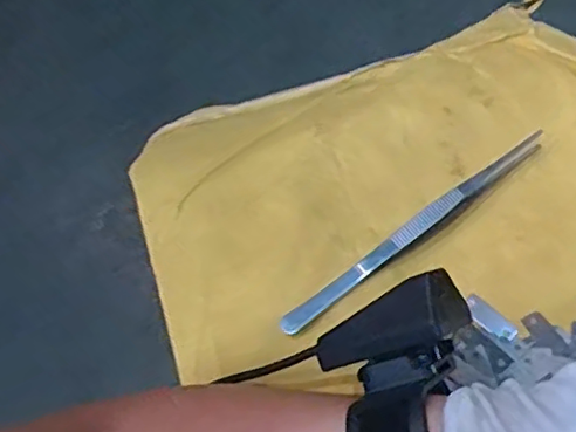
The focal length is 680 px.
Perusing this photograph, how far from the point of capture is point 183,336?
418 mm

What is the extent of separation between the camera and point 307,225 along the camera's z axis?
415mm

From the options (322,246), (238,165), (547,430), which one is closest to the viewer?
(547,430)

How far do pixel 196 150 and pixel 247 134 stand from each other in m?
0.038

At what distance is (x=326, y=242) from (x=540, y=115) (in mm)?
160

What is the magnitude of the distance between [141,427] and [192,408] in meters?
0.024

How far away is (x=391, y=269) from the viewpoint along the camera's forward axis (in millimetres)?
386

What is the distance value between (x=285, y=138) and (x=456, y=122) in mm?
113

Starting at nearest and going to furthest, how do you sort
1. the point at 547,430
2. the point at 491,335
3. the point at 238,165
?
1. the point at 547,430
2. the point at 491,335
3. the point at 238,165

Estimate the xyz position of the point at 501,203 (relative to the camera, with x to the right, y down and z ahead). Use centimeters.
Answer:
(12.8, -0.8, 39.7)

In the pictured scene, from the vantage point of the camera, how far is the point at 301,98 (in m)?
0.498

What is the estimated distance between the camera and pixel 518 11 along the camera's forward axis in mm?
485

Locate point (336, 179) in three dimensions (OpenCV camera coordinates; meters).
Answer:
(0.031, -0.022, 0.423)

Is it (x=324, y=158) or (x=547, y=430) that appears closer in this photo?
(x=547, y=430)

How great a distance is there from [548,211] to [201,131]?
0.250 meters

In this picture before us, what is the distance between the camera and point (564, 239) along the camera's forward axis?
14.92 inches

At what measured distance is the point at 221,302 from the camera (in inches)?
16.38

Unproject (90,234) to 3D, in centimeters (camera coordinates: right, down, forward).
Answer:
(-35.0, 3.5, 135.1)

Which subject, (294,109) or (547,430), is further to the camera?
(294,109)

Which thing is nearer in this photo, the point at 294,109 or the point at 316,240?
the point at 316,240

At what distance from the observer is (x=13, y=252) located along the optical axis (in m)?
1.412

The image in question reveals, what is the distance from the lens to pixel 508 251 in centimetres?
38.2

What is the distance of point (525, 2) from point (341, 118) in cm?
17.8
